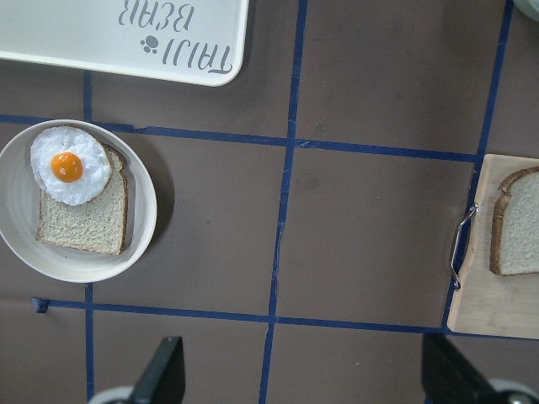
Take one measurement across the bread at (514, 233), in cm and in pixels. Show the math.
Real span ≈ 12.9 cm
Opposite edges: (514, 172), (514, 273)
Span in pixels = 273 − 172 = 101 px
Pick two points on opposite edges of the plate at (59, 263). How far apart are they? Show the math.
Real span ≈ 20.0 cm
Opposite edges: (78, 121), (78, 282)
Span in pixels = 282 − 121 = 161 px
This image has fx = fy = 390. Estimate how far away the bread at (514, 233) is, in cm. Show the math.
Distance from the camera = focal length × real span ÷ span in pixels = 390 × 12.9 ÷ 101 = 49.8 cm
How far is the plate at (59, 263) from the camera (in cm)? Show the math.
Distance from the camera = focal length × real span ÷ span in pixels = 390 × 20.0 ÷ 161 = 48.4 cm
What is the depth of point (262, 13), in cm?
44.7
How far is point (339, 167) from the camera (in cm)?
48.6
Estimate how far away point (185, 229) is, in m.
0.50
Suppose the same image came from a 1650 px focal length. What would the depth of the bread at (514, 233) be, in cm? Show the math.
Distance from the camera = focal length × real span ÷ span in pixels = 1650 × 12.9 ÷ 101 = 210.7 cm
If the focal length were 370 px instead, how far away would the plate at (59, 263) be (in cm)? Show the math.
Distance from the camera = focal length × real span ÷ span in pixels = 370 × 20.0 ÷ 161 = 46.0 cm
